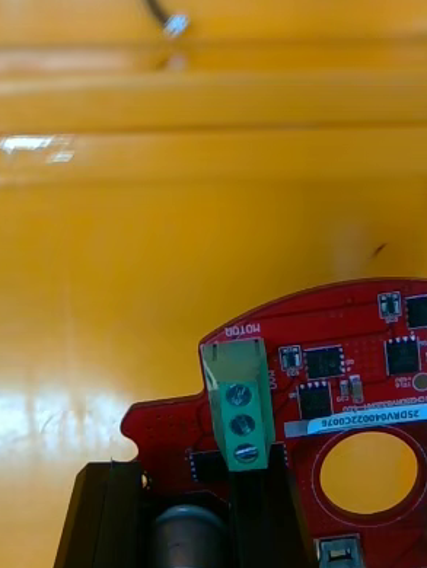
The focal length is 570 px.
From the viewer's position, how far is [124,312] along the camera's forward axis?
0.796ft

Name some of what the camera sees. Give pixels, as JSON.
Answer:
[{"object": "board", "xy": [363, 443]}]

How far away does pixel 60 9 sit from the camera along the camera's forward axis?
0.621ft

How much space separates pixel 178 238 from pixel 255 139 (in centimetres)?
8.6

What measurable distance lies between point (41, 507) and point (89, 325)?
10.3 centimetres

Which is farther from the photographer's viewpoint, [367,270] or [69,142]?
[367,270]

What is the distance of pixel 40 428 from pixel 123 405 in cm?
4.0

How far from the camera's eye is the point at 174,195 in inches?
8.76

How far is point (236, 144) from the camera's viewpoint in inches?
5.95

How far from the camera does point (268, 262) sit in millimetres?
238

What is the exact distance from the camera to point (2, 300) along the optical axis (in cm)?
23.7

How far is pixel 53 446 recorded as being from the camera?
27.0 cm

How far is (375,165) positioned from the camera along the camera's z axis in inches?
6.09

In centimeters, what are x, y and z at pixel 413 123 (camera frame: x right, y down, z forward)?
(5.3, -4.3, 15.0)

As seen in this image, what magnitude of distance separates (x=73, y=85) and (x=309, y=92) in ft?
0.201

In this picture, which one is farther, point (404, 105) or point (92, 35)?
point (92, 35)

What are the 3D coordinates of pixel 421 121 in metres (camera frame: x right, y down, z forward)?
(0.055, -0.043, 0.150)

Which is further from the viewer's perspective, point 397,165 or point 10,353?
point 10,353
